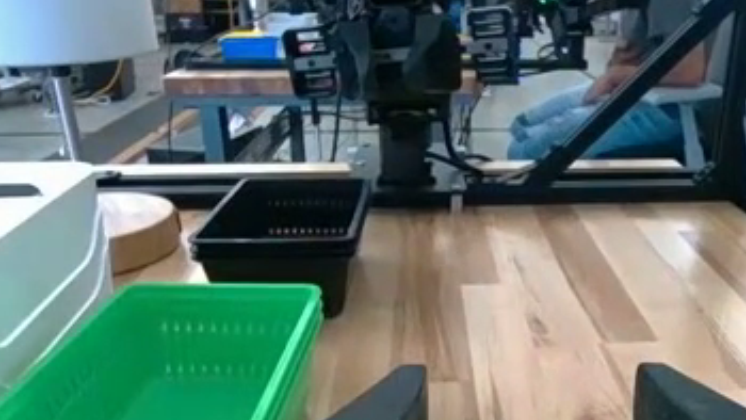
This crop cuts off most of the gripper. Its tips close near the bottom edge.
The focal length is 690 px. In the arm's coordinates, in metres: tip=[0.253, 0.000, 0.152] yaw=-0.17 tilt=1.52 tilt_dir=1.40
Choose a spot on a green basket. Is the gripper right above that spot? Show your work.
Green basket: at (154, 414)
Spot straight below the gripper: below the image
Error right in the image ≈ -0.191 m
Error up in the image ≈ 0.237 m
Image right, in the arm's axes = (cos(yaw), sin(yaw)) = (cos(-0.17), sin(-0.17)) = (0.986, -0.169)
Image up, in the arm's axes = (-sin(yaw), cos(yaw)) = (0.169, 0.986)
Move = error right × image right + error up × image up = -0.191 × (0.986, -0.169) + 0.237 × (0.169, 0.986) = (-0.148, 0.266) m
New position = tip + move = (0.253, 0.000) + (-0.148, 0.266) = (0.105, 0.266) m
Distance to move = √((-0.148)² + 0.266²) = 0.304 m
Lined up (within 0.02 m)? 0.304 ≥ 0.02, so no
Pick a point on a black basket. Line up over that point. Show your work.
Black basket: at (286, 250)
Spot straight below the gripper: below the image
Error right in the image ≈ -0.144 m
Error up in the image ≈ 0.367 m
Image right, in the arm's axes = (cos(yaw), sin(yaw)) = (cos(-0.17), sin(-0.17)) = (0.986, -0.169)
Image up, in the arm's axes = (-sin(yaw), cos(yaw)) = (0.169, 0.986)
Move = error right × image right + error up × image up = -0.144 × (0.986, -0.169) + 0.367 × (0.169, 0.986) = (-0.080, 0.386) m
New position = tip + move = (0.253, 0.000) + (-0.080, 0.386) = (0.173, 0.386) m
Distance to move = √((-0.080)² + 0.386²) = 0.394 m
Lined up to begin with (within 0.02 m)? 0.394 ≥ 0.02, so no
